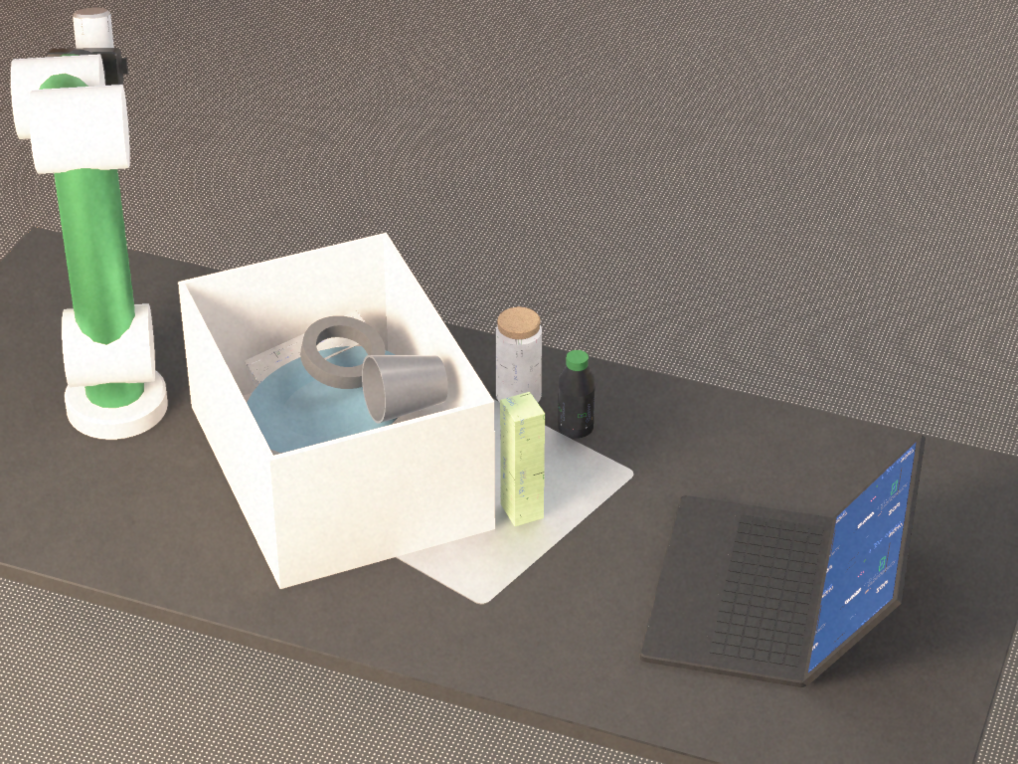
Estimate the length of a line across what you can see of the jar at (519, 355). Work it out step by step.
Real size ≈ 6.2 cm
Opposite edges: (496, 355), (541, 355)
Apparent size = 541 - 496 = 45 px
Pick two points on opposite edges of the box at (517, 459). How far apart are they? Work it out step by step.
Real size ≈ 6.0 cm
Opposite edges: (500, 459), (544, 459)
Apparent size = 544 - 500 = 44 px
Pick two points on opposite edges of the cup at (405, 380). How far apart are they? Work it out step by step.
Real size ≈ 7.6 cm
Opposite edges: (405, 355), (405, 414)
Apparent size = 414 - 355 = 59 px
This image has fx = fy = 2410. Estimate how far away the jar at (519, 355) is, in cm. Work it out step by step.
Distance from the camera = focal length * real size / apparent size = 2410 * 6.2 / 45 = 332.0 cm
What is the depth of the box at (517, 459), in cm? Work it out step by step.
Distance from the camera = focal length * real size / apparent size = 2410 * 6.0 / 44 = 328.6 cm
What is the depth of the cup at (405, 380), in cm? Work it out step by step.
Distance from the camera = focal length * real size / apparent size = 2410 * 7.6 / 59 = 310.4 cm
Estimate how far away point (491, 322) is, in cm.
473.8
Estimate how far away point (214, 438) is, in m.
3.300
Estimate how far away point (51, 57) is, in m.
3.256
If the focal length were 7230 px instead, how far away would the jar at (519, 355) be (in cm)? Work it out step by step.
Distance from the camera = focal length * real size / apparent size = 7230 * 6.2 / 45 = 996.1 cm
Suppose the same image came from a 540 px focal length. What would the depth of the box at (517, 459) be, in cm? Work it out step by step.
Distance from the camera = focal length * real size / apparent size = 540 * 6.0 / 44 = 73.6 cm
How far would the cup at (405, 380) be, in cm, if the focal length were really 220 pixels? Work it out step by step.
Distance from the camera = focal length * real size / apparent size = 220 * 7.6 / 59 = 28.3 cm
